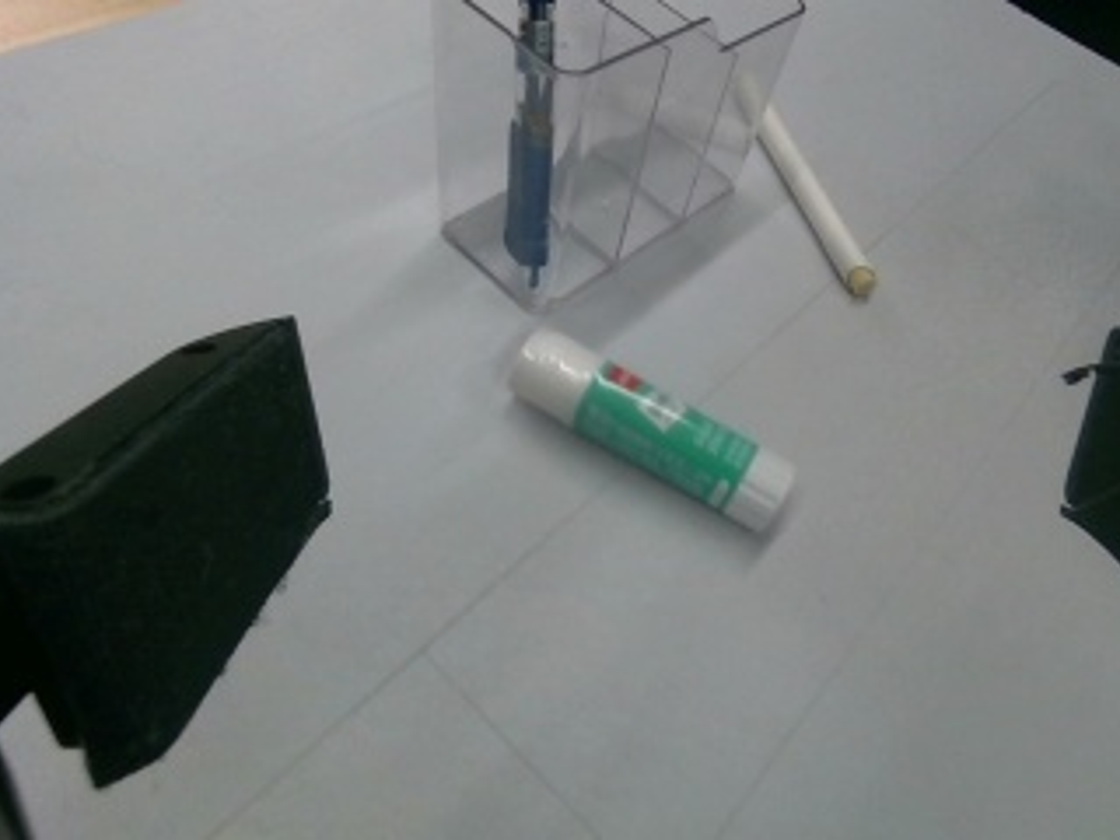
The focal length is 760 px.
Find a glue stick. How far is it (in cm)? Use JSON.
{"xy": [586, 390], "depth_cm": 24.3}
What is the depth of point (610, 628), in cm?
22.5
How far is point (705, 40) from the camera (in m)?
0.238
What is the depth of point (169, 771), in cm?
18.4
